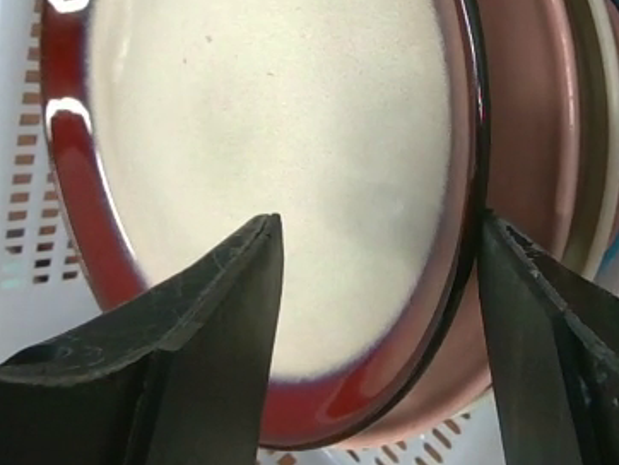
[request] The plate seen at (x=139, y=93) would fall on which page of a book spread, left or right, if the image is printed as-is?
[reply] Left.
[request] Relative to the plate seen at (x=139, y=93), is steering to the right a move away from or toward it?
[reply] Away from.
